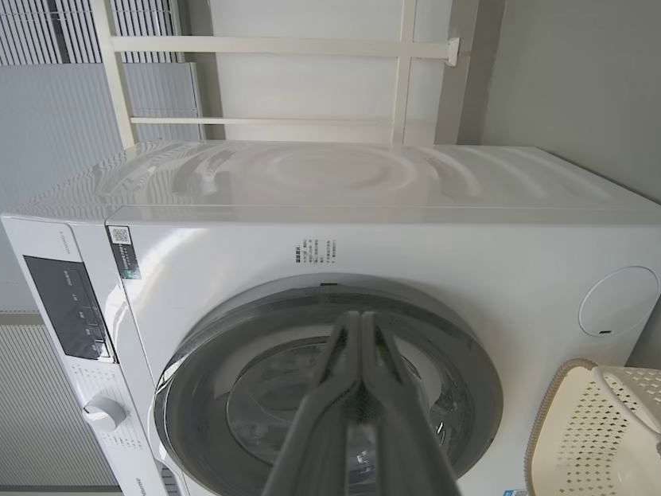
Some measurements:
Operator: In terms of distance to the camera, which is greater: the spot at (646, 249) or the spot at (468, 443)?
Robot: spot at (468, 443)
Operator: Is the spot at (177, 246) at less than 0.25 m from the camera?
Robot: No.
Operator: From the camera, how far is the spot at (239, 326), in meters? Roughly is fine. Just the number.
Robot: 0.40
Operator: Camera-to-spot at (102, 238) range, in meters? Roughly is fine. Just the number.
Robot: 0.40
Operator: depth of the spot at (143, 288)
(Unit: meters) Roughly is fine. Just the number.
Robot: 0.42
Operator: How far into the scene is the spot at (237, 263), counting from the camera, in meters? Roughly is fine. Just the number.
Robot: 0.41
